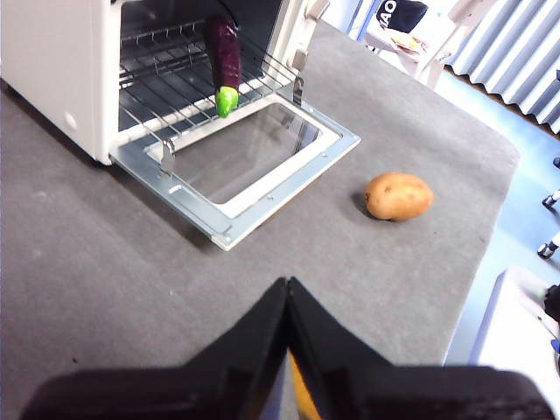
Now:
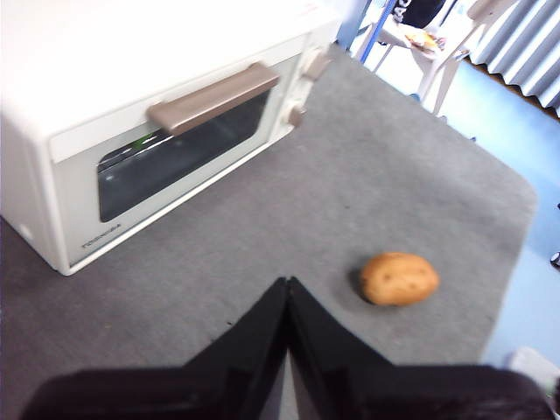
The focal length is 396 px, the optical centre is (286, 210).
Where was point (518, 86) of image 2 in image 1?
[499, 94]
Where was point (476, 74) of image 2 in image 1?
[459, 83]
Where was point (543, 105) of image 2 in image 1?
[524, 112]
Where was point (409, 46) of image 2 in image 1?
[395, 49]
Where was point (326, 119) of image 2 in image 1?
[326, 78]
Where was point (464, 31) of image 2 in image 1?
[446, 32]
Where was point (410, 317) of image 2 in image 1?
[409, 231]
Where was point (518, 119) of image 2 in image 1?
[500, 125]
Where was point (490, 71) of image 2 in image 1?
[472, 81]
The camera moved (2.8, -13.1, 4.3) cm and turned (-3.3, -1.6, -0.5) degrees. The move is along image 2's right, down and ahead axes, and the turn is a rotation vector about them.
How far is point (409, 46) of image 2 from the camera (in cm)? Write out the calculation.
Same point in image 1: (395, 49)
Lens distortion: small
Without the rotation = (395, 49) rotated by (3.3, 1.6, 0.5) degrees = (412, 21)
Parallax in y = 21 - 46 = -25 px
Pixels from centre = 21 - 210 = -189 px
Depth = (focal length · move down - pixels from centre · move ahead) / parallax = (396 · (-13.1) - (-189) · 4.3) / (-25) = (-5187.6 - (-812.7)) / (-25) = -4374.9 / (-25) = 175.0 cm
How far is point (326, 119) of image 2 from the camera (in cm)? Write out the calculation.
Same point in image 1: (326, 78)
Lens distortion: small
Without the rotation = (326, 78) rotated by (3.3, 1.6, 0.5) degrees = (339, 52)
Parallax in y = 52 - 119 = -67 px
Pixels from centre = 52 - 210 = -158 px
Depth = (focal length · move down - pixels from centre · move ahead) / parallax = (396 · (-13.1) - (-158) · 4.3) / (-67) = (-5187.6 - (-679.4)) / (-67) = -4508.2 / (-67) = 67.3 cm
